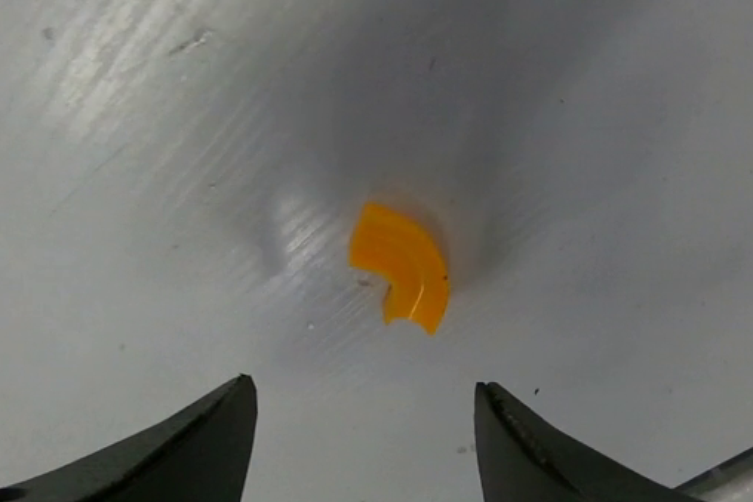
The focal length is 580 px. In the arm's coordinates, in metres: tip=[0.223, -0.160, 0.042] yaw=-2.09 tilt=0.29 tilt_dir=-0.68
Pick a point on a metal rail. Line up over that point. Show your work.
Metal rail: at (747, 456)
Going straight down, the gripper lands at: (362, 311)
Gap right in the image: about 0.153 m
Gap up in the image: about -0.076 m
Image right, in the arm's axes = (cos(yaw), sin(yaw)) = (cos(-2.09), sin(-2.09)) = (-0.496, -0.868)
Image up, in the arm's axes = (-sin(yaw), cos(yaw)) = (0.868, -0.496)
Move = gap right * image right + gap up * image up = 0.153 * (-0.496, -0.868) + (-0.076) * (0.868, -0.496) = (-0.142, -0.095) m
New position = tip + move = (0.223, -0.160) + (-0.142, -0.095) = (0.081, -0.255) m
Length of the move = sqrt((-0.142)^2 + (-0.095)^2) = 0.171 m
Lined up before the move (within 0.02 m)? 0.171 >= 0.02, so no
